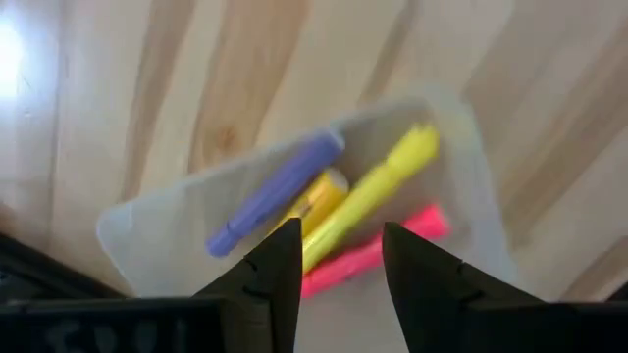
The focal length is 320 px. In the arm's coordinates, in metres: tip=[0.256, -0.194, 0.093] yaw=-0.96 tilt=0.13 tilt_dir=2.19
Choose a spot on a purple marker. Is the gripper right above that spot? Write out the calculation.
Purple marker: pixel (317, 155)
Where the gripper would land: (353, 160)
Gap right in the image ≈ -0.022 m
Gap up in the image ≈ 0.004 m
Image right, in the arm's axes = (cos(yaw), sin(yaw)) = (cos(-0.96), sin(-0.96)) = (0.574, -0.819)
Image up, in the arm's axes = (-sin(yaw), cos(yaw)) = (0.819, 0.574)
Move = gap right · image right + gap up · image up = -0.022 · (0.574, -0.819) + 0.004 · (0.819, 0.574) = (-0.009, 0.020) m
Goal = tip + move = (0.256, -0.194) + (-0.009, 0.020) = (0.247, -0.174) m
Distance to move = √((-0.009)² + 0.020²) = 0.022 m
Lined up (within 0.02 m)? 0.022 ≥ 0.02, so no
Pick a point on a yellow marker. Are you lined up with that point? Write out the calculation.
Yellow marker: pixel (326, 192)
Where the gripper would land: (353, 160)
Gap right in the image ≈ -0.015 m
Gap up in the image ≈ -0.016 m
Image right, in the arm's axes = (cos(yaw), sin(yaw)) = (cos(-0.96), sin(-0.96)) = (0.574, -0.819)
Image up, in the arm's axes = (-sin(yaw), cos(yaw)) = (0.819, 0.574)
Move = gap right · image right + gap up · image up = -0.015 · (0.574, -0.819) + (-0.016) · (0.819, 0.574) = (-0.022, 0.003) m
Goal = tip + move = (0.256, -0.194) + (-0.022, 0.003) = (0.234, -0.191) m
Distance to move = √((-0.022)² + 0.003²) = 0.022 m
Lined up (within 0.02 m)? 0.022 ≥ 0.02, so no
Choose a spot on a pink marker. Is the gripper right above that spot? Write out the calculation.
Pink marker: pixel (426, 224)
Where the gripper would land: (353, 160)
Gap right in the image ≈ 0.044 m
Gap up in the image ≈ -0.032 m
Image right, in the arm's axes = (cos(yaw), sin(yaw)) = (cos(-0.96), sin(-0.96)) = (0.574, -0.819)
Image up, in the arm's axes = (-sin(yaw), cos(yaw)) = (0.819, 0.574)
Move = gap right · image right + gap up · image up = 0.044 · (0.574, -0.819) + (-0.032) · (0.819, 0.574) = (-0.001, -0.054) m
Goal = tip + move = (0.256, -0.194) + (-0.001, -0.054) = (0.255, -0.248) m
Distance to move = √((-0.001)² + (-0.054)²) = 0.054 m
Lined up (within 0.02 m)? 0.054 ≥ 0.02, so no
